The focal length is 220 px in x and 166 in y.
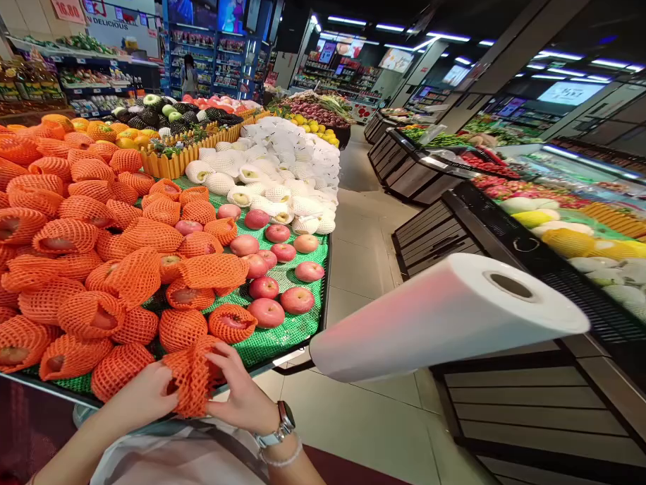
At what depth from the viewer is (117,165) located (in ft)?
1.684

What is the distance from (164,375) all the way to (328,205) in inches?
35.68

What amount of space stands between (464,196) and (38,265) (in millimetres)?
3101

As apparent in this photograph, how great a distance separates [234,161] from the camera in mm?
729

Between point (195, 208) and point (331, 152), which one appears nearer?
point (195, 208)

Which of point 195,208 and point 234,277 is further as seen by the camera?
point 195,208

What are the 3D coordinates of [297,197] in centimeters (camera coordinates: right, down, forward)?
(-9.1, -21.0, 79.9)

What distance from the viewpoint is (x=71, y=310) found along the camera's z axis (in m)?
0.226

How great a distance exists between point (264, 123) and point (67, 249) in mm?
1493

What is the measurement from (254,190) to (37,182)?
59.6 centimetres

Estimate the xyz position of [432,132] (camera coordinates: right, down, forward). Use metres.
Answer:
(1.487, -2.162, 4.051)

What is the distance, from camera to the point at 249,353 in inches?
17.52

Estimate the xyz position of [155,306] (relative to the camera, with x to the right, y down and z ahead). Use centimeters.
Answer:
(-35.1, 18.8, 39.3)

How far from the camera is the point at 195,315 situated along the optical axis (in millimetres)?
386

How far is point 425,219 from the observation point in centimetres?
297.8

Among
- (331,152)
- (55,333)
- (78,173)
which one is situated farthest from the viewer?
(331,152)

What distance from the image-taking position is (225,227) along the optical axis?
21.70 inches

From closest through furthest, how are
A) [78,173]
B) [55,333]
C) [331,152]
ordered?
[55,333], [78,173], [331,152]

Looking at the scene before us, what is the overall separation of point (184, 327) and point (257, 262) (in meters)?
0.246

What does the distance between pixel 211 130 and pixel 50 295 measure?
104.5 cm

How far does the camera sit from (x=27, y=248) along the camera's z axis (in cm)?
26.4

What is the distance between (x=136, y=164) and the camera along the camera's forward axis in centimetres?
54.0

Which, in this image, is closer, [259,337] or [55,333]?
[55,333]
